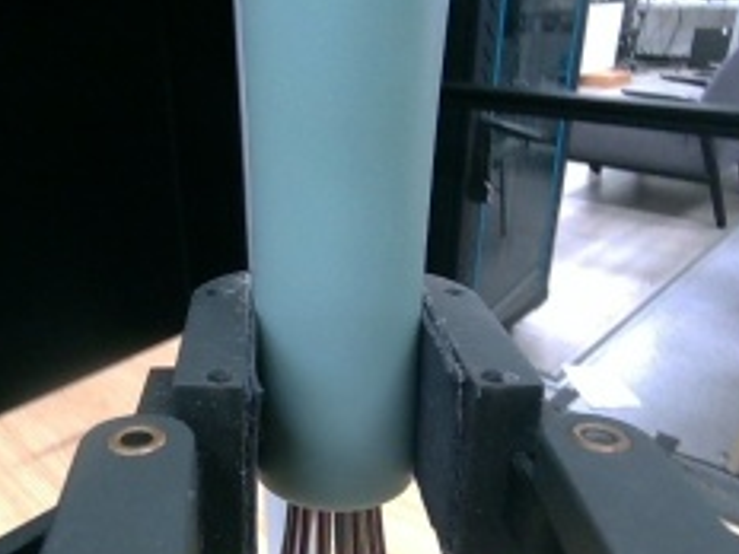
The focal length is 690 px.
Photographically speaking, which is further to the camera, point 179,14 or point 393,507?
point 179,14

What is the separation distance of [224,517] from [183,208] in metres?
1.394

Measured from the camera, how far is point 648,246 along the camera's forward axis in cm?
286.0

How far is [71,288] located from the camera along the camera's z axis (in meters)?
1.257

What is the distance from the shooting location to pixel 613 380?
1929 millimetres

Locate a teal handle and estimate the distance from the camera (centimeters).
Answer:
(339, 170), 8.0 centimeters

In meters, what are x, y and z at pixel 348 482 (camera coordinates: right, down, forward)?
(-0.003, 0.028, 0.092)

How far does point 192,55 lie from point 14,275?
53.0cm

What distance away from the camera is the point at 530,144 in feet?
6.402

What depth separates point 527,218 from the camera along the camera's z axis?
2.074 metres

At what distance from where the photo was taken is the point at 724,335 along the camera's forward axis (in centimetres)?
216.9

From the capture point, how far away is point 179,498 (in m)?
0.060

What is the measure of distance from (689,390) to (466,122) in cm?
95.9

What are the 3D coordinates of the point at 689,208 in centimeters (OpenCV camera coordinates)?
(142.7, -30.3, 331.5)

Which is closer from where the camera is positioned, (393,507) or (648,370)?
(393,507)

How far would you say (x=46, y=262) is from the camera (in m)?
1.205

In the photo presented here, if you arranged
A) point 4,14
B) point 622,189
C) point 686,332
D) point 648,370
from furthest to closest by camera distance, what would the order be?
point 622,189
point 686,332
point 648,370
point 4,14

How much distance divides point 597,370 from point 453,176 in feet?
2.510
